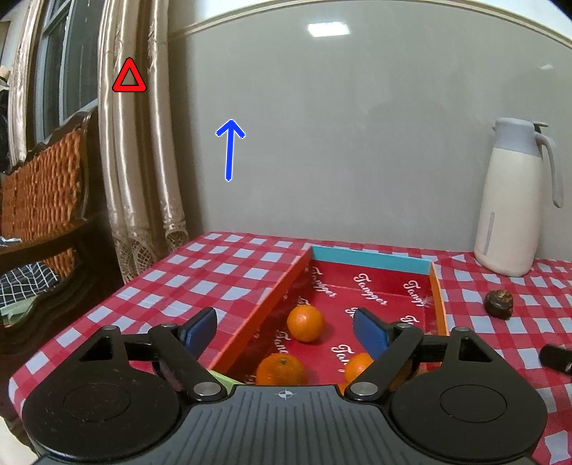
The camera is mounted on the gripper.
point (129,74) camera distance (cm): 44.3
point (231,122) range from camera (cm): 55.6
